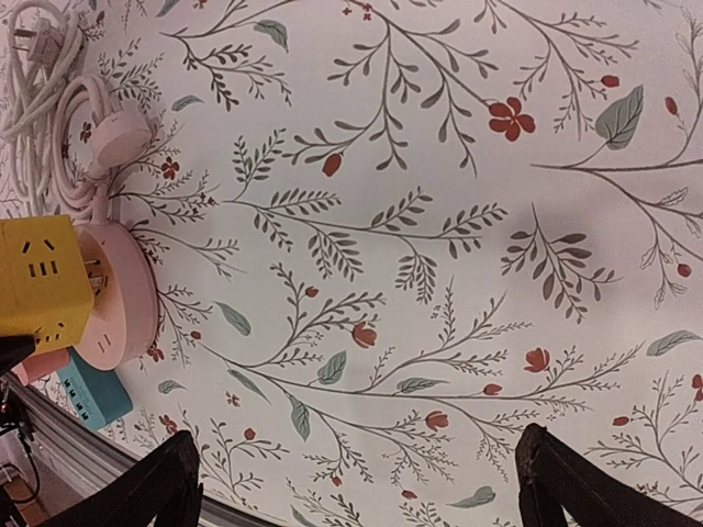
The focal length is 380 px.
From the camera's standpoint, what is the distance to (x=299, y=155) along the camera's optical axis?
0.168m

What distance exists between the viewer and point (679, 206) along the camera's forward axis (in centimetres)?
11.7

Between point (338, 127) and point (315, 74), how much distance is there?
0.096 ft

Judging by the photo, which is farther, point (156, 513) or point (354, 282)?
point (354, 282)

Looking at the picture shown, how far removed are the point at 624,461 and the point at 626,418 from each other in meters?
0.029

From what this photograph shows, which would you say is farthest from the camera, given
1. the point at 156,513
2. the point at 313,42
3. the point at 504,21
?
the point at 313,42

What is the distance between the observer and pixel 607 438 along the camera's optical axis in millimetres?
143

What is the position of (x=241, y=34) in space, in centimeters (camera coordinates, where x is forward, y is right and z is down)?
(16.6, -5.9, -11.9)

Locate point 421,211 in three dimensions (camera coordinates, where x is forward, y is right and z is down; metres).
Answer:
(0.155, 0.029, -0.021)

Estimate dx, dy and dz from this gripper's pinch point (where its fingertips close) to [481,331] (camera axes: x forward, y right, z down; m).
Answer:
(0.063, 0.055, -0.022)

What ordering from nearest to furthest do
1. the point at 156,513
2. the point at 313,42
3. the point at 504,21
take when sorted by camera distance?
the point at 156,513 < the point at 504,21 < the point at 313,42

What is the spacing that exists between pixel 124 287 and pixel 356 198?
145 mm

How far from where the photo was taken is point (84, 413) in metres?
0.238

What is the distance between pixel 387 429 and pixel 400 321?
61 mm

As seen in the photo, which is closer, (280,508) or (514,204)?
(514,204)

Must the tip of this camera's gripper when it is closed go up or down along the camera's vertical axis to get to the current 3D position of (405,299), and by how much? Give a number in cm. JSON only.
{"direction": "up", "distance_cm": 3.6}

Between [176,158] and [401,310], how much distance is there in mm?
149

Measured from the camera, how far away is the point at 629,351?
0.134 metres

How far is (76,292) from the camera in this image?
6.02 inches

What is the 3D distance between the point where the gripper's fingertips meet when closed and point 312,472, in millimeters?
135

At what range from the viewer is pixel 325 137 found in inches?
6.40

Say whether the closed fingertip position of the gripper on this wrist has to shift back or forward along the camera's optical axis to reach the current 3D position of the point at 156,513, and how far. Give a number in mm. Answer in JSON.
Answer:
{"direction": "back", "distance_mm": 26}

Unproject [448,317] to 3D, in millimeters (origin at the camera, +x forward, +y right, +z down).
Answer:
(160, 42, 25)

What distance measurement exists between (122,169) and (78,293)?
9.6cm

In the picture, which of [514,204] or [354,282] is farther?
[354,282]

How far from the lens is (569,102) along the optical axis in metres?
0.126

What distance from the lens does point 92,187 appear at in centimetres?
21.4
